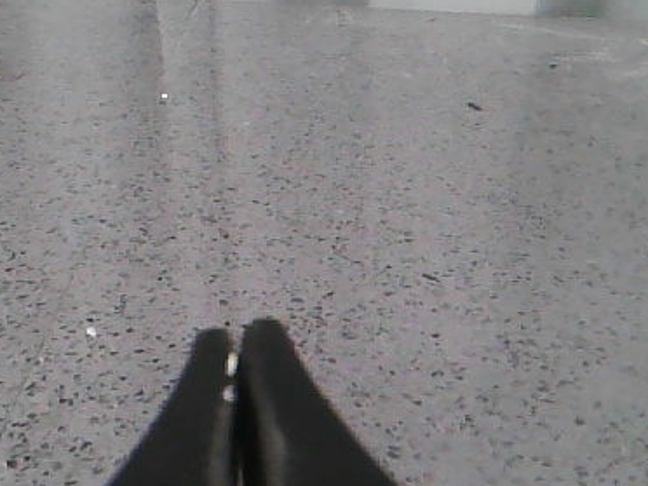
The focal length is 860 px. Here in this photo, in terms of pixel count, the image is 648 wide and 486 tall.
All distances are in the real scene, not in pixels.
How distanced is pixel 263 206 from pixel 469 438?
134mm

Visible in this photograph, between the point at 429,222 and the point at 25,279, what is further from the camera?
the point at 429,222

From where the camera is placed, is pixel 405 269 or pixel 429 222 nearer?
pixel 405 269

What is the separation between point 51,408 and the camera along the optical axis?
0.755 feet

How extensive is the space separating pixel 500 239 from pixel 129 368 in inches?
6.04

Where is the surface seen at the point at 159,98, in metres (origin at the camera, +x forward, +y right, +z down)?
(0.428, -0.084, -0.073)

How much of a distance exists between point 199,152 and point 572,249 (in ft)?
0.519

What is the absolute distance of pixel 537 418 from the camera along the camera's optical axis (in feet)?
0.814

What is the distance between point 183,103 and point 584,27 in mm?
313

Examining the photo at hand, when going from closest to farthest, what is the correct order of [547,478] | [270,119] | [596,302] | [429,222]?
[547,478] < [596,302] < [429,222] < [270,119]

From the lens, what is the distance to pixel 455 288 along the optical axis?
300mm

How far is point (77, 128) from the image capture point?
1.270ft

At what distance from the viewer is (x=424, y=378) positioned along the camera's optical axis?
10.14 inches

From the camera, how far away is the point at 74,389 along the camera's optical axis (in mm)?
238

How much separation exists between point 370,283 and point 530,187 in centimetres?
11.1

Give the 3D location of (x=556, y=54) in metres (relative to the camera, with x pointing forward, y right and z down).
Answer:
(0.540, 0.143, -0.116)

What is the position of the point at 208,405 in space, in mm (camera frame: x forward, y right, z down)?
(93, -12, 17)

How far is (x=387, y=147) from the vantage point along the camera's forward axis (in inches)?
15.69

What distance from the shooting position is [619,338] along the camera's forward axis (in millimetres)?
284

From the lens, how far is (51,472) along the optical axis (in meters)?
0.212

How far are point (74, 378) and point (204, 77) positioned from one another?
25.5 centimetres

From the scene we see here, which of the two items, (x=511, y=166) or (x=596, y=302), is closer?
(x=596, y=302)

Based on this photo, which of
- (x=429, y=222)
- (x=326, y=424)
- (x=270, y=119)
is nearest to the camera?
(x=326, y=424)
